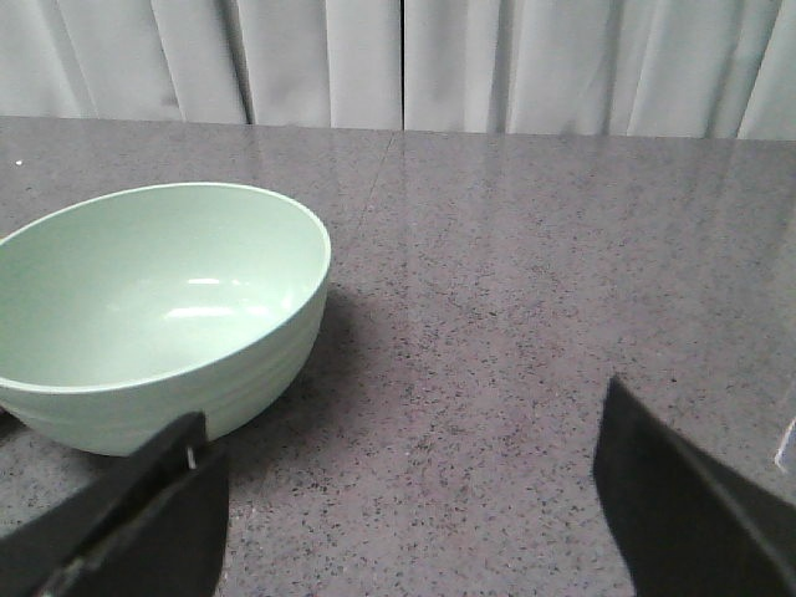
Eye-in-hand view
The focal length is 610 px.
Query: Relative to the hand, does the bowl at [156, 304] fall on the left or right?
Result: left
Query: Tool tip moves 62 centimeters along its heading. Still short of the bowl at [156, 304] afterwards? (Y/N)
Result: N
